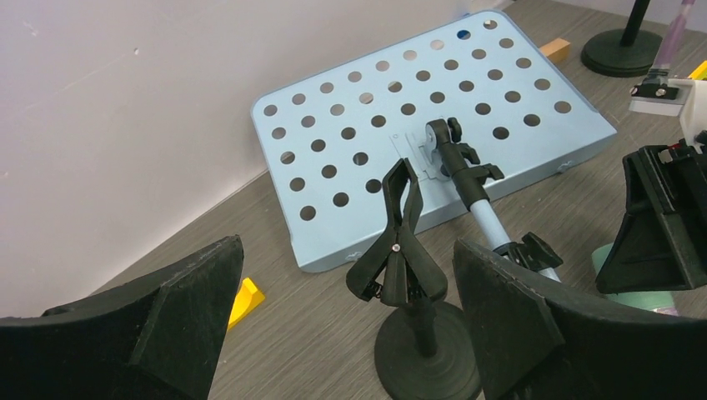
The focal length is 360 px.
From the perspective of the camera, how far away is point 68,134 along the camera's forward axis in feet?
1.360

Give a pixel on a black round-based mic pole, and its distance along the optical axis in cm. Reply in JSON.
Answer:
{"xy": [418, 334], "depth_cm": 29.5}

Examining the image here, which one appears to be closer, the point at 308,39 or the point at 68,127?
the point at 68,127

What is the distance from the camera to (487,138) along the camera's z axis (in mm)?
445

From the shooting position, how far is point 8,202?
41.2 centimetres

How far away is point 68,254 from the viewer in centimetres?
48.2

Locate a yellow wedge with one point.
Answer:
(243, 301)

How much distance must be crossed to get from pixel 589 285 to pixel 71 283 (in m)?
0.654

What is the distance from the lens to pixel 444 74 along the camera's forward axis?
49.8cm

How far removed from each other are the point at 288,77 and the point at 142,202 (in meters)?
0.279

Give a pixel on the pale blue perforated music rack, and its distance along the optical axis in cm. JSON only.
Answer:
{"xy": [464, 107], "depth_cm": 47.0}

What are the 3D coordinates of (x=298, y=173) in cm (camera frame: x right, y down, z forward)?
(-7.1, -3.5, 46.2)

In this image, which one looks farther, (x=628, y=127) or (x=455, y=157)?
(x=628, y=127)

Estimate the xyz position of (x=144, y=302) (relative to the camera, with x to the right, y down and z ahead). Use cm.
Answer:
(-4.8, 2.3, 8.2)

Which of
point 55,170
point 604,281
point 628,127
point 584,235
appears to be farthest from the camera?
point 628,127

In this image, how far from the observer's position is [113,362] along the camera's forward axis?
0.070 metres

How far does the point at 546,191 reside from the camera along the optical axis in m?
0.441

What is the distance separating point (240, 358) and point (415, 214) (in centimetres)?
31.0

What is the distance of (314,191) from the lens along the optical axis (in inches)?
17.65

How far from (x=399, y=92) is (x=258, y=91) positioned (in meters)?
0.206
